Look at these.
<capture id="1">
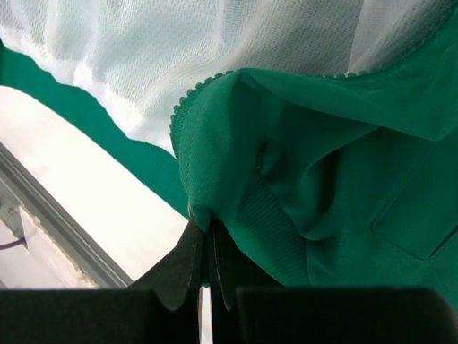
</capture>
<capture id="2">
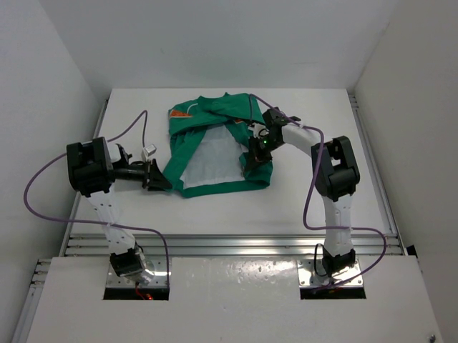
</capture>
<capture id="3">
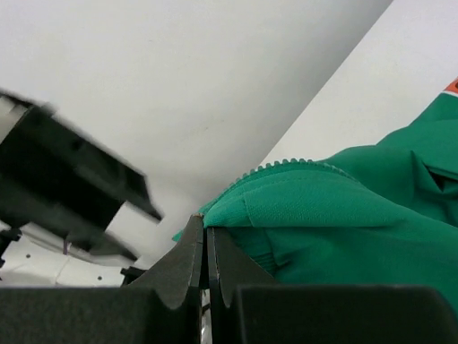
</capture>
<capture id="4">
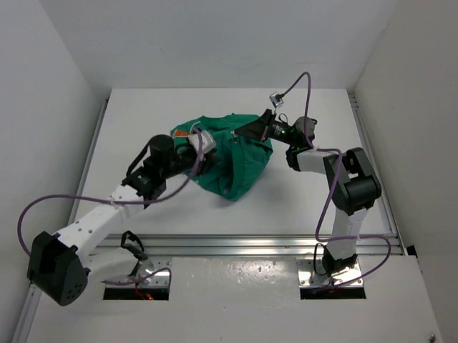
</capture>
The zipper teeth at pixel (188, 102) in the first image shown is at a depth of 16 cm.
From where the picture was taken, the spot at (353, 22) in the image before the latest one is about 75 cm away.
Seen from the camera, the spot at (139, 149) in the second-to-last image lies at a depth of 84 cm.
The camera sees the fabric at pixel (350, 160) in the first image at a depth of 13 cm.
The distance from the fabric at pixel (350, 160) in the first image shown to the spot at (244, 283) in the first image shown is 7 cm.
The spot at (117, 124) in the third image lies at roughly 80 cm from the camera.
